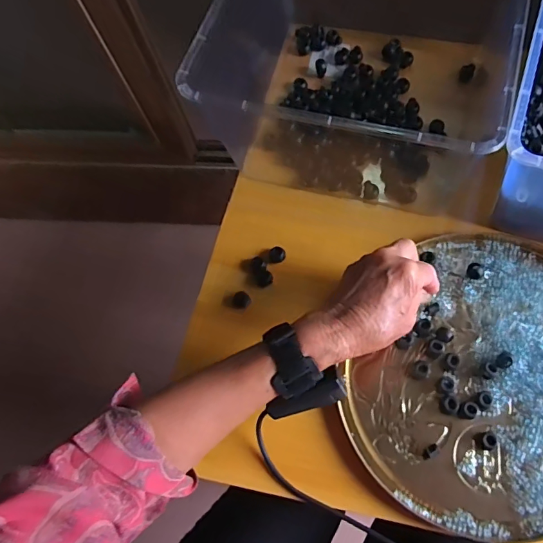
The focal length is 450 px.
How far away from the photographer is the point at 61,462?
1.019 ft

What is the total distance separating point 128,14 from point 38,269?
0.591 m

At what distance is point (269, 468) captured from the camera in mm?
412

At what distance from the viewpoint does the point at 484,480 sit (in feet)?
1.229

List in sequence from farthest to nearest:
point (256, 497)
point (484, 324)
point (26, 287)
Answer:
point (26, 287) → point (256, 497) → point (484, 324)

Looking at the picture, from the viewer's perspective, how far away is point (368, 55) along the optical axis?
60.0cm

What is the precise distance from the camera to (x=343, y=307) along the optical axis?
35.6cm

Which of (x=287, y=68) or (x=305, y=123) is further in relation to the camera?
(x=287, y=68)

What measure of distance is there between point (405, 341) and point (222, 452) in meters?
0.212

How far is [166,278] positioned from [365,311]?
987mm

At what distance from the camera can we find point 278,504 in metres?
0.453

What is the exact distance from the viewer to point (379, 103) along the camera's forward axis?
0.556 metres

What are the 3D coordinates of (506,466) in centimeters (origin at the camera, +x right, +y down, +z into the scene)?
(21.9, 18.1, 37.4)

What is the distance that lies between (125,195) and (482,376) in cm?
115.2

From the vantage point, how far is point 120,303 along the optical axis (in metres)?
1.236

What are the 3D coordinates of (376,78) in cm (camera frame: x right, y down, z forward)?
(13.8, -24.5, 57.8)

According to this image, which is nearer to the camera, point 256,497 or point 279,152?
point 256,497

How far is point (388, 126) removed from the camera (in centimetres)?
53.8

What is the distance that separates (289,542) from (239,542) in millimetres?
58

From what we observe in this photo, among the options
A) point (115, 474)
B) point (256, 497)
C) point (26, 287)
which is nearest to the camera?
point (115, 474)

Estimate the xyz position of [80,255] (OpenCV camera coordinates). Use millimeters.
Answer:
(-442, -33, 1145)

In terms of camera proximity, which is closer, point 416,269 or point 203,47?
point 416,269

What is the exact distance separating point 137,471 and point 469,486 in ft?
0.940
